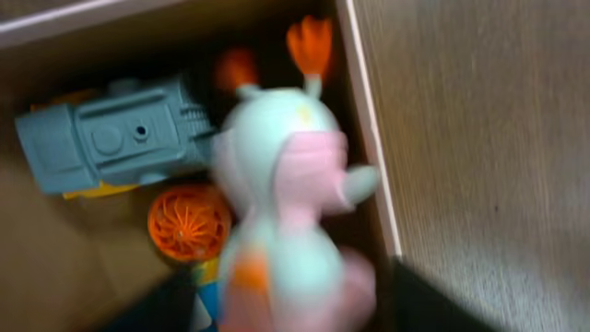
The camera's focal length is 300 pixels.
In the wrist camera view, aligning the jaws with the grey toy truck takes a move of 7.8 cm left and 2.7 cm up.
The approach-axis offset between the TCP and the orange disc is 7.7 cm.
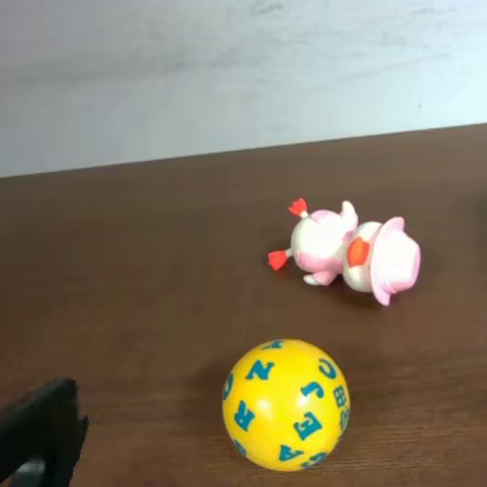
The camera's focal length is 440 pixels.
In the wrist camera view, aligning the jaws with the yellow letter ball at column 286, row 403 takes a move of 0.3 cm left and 8.6 cm down.
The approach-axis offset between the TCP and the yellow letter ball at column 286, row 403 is 8.2 cm.
